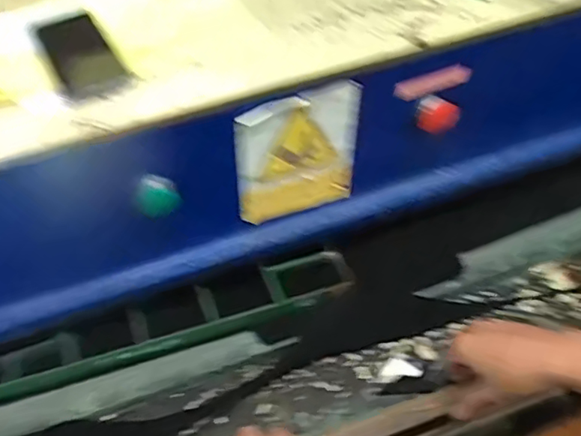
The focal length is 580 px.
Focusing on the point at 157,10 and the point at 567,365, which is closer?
the point at 567,365

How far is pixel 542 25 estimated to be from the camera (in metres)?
0.698

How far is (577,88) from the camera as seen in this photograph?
2.734 feet

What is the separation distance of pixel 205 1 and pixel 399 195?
1.156 feet

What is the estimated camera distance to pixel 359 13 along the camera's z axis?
694 mm

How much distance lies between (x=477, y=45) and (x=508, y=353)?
33.8 centimetres

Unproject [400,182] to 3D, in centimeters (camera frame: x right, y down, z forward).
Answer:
(14.0, -4.5, 75.7)

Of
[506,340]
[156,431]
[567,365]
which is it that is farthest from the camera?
[156,431]

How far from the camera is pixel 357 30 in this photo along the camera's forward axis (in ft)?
2.203

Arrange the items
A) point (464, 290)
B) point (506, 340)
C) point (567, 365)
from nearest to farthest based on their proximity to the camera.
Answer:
point (567, 365), point (506, 340), point (464, 290)

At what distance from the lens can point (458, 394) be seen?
66.8 centimetres

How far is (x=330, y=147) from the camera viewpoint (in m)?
0.657

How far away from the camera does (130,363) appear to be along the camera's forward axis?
678 millimetres

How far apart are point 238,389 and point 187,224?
0.694 feet

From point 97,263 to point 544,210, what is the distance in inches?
24.17

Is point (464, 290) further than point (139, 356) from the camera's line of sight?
Yes

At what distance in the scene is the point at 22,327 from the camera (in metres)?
0.659

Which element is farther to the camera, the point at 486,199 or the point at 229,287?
the point at 486,199

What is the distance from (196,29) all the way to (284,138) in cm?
18.8

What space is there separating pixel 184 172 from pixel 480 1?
41.0 centimetres

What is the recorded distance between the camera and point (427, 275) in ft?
2.524

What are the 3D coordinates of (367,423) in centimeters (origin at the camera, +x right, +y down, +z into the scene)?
(8.5, 22.9, 65.3)

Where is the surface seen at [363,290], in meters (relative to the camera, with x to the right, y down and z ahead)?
(0.091, 0.090, 0.733)
